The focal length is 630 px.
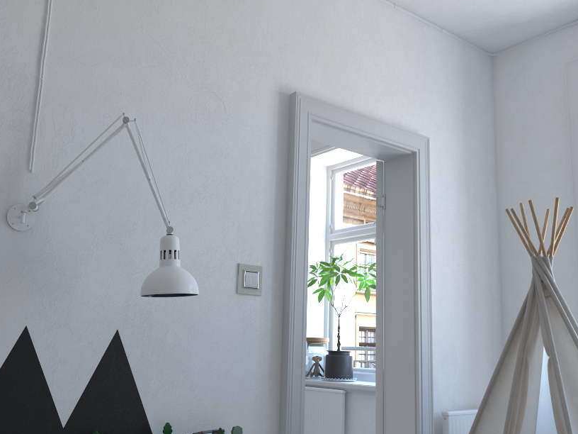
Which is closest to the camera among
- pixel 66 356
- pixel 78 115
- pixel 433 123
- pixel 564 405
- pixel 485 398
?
pixel 66 356

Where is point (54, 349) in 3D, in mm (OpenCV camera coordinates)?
(-803, 456, 2169)

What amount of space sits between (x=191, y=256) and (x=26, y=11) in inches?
42.7

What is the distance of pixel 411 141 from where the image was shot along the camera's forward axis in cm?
343

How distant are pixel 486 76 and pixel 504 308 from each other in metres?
1.49

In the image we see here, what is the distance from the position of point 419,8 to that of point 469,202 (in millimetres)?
1171

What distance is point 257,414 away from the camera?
263 centimetres

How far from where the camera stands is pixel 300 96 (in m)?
2.97

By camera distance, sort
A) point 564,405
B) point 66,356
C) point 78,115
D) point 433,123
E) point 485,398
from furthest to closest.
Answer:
1. point 433,123
2. point 485,398
3. point 564,405
4. point 78,115
5. point 66,356

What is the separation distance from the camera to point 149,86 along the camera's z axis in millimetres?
2539

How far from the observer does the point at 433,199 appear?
11.6 ft

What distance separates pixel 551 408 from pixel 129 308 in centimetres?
204

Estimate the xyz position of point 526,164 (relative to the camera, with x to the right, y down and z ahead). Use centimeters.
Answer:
(145, -32, 380)

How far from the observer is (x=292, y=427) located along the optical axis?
2.67 m

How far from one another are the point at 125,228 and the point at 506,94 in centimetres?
270

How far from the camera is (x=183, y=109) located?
2619mm

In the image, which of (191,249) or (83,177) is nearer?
(83,177)

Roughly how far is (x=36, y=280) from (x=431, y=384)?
6.69ft

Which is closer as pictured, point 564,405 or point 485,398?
point 564,405

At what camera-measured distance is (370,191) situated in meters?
5.39

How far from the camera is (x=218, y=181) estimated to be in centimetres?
268

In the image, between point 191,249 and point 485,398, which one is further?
point 485,398

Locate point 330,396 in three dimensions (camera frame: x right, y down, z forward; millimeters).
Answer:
(316, 1365, 4763)
